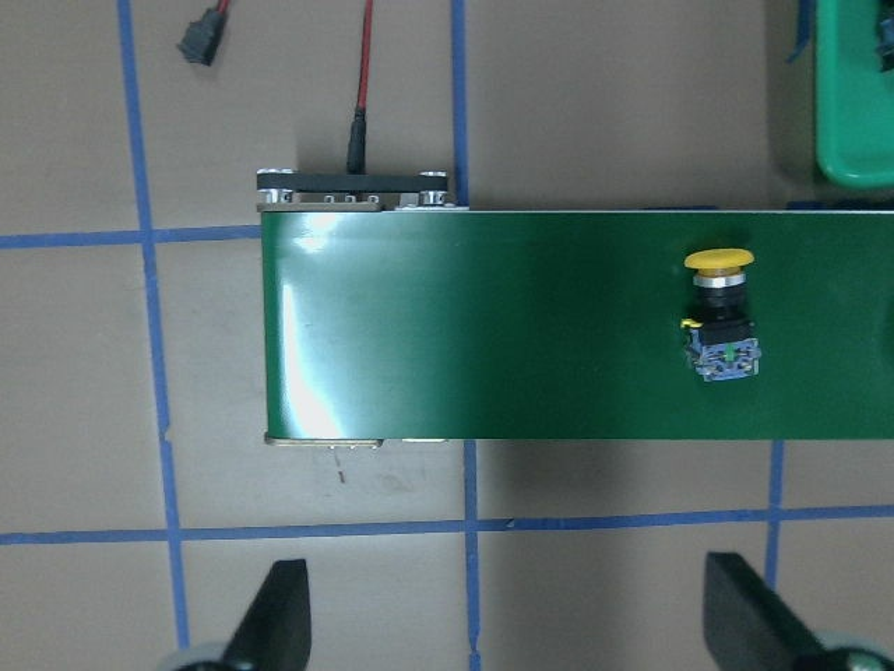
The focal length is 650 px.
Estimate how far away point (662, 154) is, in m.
0.48
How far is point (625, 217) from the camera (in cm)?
41.5
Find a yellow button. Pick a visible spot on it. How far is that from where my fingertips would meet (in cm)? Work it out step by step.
Where the fingertips would meet: pixel (500, 570), depth ~ 16.0 cm
Yellow button: pixel (713, 259), depth ~ 40.4 cm
Ahead = object depth - fingertip depth = 40.4 - 16.0 = 24.4 cm
Right of the fingertips ~ 15.1 cm
Down from the fingertips ~ -10.7 cm
Distance = sqrt(ahead**2 + right**2 + down**2) = sqrt(24.4**2 + 15.1**2 + (-10.7)**2) = 30.6 cm
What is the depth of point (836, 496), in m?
0.51
